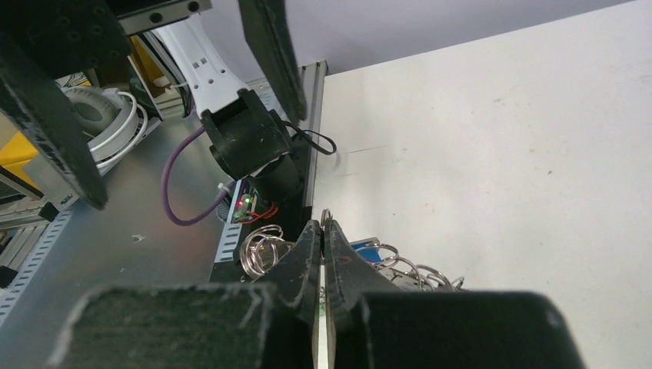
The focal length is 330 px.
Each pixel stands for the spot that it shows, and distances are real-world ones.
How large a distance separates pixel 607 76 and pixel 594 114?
0.237 feet

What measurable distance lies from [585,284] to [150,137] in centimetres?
71.2

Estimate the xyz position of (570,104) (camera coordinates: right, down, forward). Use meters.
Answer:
(0.294, -0.099, 0.396)

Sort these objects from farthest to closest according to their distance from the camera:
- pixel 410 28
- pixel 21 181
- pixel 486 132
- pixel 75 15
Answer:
pixel 21 181, pixel 410 28, pixel 486 132, pixel 75 15

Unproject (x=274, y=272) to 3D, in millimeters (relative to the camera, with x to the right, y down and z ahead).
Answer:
(-14, 23, 88)

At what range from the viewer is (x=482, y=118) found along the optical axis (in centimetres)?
42.8

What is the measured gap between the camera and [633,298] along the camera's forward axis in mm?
262

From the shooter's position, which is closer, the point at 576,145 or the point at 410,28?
the point at 576,145

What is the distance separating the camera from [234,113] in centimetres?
36.0

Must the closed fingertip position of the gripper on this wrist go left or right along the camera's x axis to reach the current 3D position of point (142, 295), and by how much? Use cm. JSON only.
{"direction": "left", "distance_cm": 1.7}

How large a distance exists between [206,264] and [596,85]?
1.744 feet

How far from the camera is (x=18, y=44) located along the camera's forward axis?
0.458 feet

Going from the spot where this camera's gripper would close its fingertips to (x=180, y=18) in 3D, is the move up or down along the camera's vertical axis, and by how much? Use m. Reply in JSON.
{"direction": "up", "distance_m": 0.106}

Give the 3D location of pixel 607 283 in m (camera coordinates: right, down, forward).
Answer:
(0.233, 0.080, 0.273)

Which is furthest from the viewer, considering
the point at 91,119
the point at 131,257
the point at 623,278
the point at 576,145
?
the point at 91,119

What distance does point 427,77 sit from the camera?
516mm

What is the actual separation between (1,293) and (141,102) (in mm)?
387

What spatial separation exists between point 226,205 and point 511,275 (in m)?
0.36

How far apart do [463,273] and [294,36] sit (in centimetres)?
51.9

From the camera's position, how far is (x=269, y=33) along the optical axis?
0.445 ft

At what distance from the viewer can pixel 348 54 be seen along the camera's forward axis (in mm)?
652

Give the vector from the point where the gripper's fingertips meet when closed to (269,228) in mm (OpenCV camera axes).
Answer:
(-71, 34, 269)

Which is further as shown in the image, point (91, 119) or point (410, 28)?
point (91, 119)

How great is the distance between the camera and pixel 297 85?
14.6 cm

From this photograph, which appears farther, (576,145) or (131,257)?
(131,257)

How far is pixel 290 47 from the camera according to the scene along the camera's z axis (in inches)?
5.57

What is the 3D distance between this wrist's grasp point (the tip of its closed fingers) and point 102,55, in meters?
0.14
